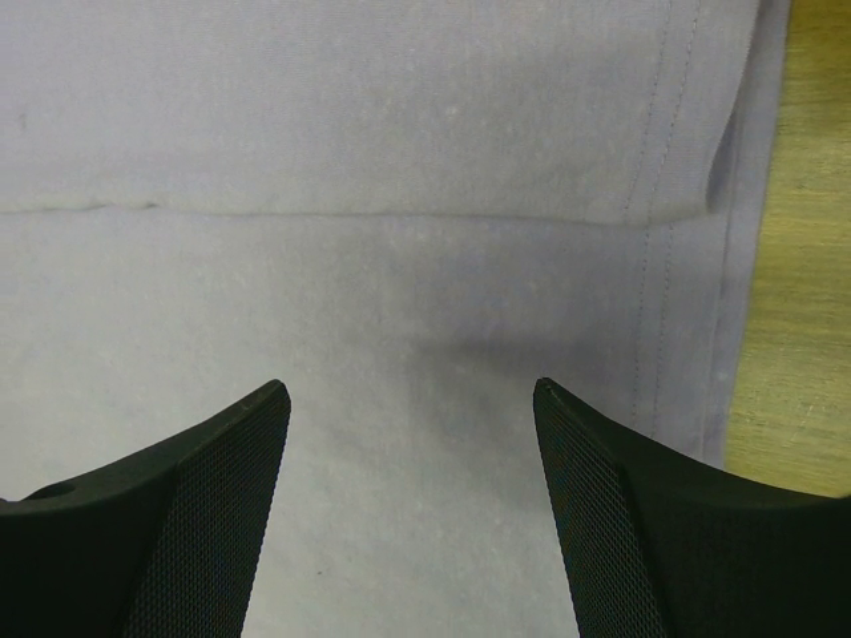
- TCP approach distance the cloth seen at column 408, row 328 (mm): 34
